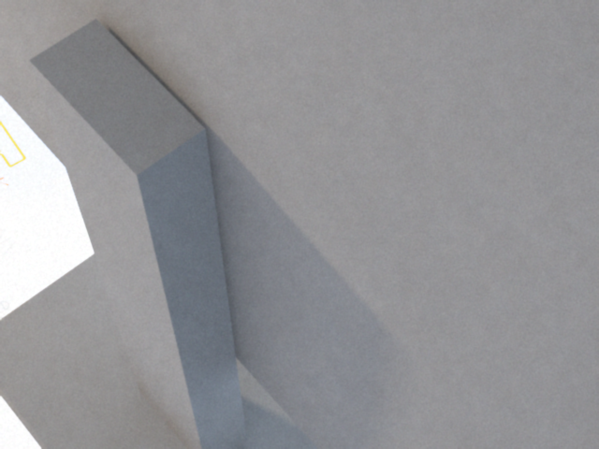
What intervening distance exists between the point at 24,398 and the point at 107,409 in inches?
1.68

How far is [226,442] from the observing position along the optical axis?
553mm

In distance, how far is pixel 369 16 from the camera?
224mm

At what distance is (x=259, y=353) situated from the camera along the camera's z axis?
453mm

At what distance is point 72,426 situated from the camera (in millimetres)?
577

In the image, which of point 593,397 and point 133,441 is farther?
point 133,441

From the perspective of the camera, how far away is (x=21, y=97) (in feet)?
1.721

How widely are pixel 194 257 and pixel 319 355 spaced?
54 millimetres

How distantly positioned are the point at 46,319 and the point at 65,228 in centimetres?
6.2

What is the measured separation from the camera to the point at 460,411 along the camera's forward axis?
0.314 m

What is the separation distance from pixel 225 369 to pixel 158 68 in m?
0.177

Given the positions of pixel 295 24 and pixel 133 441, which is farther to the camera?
pixel 133 441

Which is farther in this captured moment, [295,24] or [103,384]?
[103,384]

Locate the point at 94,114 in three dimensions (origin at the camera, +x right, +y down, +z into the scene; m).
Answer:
(-0.060, -0.033, 0.341)

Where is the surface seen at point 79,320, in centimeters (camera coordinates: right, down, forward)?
(-11.6, 5.0, 60.6)

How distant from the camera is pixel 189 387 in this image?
471 millimetres

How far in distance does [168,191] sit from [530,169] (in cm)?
16.1

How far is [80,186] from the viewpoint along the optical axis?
401 mm

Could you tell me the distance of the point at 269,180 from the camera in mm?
326

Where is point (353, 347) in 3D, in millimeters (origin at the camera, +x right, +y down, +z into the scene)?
(17, 38, 355)

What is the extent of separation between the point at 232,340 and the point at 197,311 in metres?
0.047
